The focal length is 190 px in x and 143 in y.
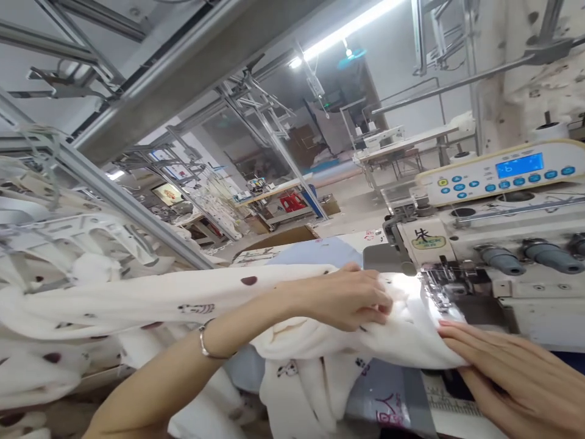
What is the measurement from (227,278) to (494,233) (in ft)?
1.27

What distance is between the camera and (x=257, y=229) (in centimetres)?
294.3

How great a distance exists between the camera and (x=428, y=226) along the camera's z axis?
0.21 m

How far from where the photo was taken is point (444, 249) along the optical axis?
209 mm

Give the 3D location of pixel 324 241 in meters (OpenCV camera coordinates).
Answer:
(0.118, 0.110, 0.701)

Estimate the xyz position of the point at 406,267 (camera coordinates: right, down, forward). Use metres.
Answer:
(0.141, 0.078, 0.229)

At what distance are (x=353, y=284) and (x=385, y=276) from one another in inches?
3.94

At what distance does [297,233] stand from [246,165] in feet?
24.69

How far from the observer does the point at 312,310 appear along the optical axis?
0.619 feet

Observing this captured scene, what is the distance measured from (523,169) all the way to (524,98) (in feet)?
2.70

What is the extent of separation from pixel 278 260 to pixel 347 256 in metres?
0.26

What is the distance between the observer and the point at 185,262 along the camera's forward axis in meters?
0.75

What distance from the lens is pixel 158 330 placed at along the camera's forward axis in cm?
34.1

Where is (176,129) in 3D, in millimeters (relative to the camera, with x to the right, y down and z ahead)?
(-1379, -1434, 2367)

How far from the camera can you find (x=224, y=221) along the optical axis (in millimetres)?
3149

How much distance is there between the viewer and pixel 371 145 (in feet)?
6.97

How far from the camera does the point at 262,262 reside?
2.462 feet

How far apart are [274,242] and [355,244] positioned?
68.4 centimetres
